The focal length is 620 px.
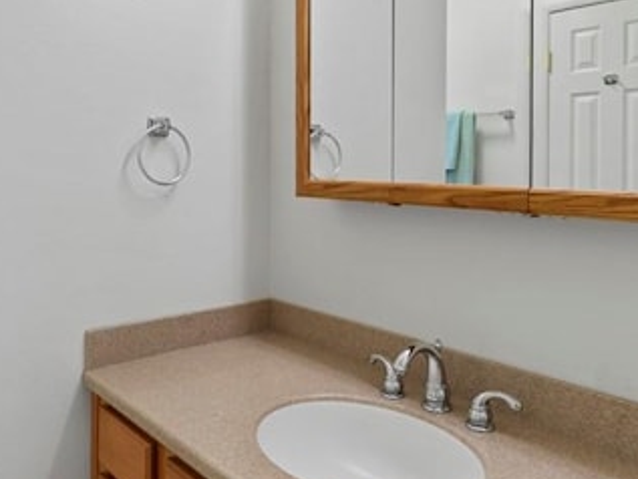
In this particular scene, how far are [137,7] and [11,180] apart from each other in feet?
1.76

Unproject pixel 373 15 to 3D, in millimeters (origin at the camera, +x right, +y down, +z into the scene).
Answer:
(133, -554, 1476)

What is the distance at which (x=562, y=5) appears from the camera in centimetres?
110

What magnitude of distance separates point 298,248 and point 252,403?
55cm

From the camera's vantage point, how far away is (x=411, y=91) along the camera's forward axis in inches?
55.4

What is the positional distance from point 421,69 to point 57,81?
0.85 metres

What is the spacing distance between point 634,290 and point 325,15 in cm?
96

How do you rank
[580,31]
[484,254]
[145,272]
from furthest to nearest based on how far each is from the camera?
[145,272] → [484,254] → [580,31]

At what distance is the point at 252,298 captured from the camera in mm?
1848

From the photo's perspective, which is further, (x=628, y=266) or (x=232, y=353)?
(x=232, y=353)

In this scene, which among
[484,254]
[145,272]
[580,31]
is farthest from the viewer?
[145,272]

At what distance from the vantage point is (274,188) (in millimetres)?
1833

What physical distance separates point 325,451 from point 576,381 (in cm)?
51

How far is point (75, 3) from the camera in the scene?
1383mm

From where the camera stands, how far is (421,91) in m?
1.38

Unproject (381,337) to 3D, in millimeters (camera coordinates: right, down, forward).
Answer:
(147, 231, 1554)

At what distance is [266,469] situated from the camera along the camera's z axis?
3.49 feet

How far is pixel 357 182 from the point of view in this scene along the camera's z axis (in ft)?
4.94

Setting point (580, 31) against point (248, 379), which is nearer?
point (580, 31)

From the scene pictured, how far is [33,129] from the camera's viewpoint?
1.36 meters

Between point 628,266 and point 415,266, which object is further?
point 415,266

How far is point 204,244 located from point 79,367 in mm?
444

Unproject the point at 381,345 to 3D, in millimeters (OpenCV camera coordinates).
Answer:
(147, 250, 1555)
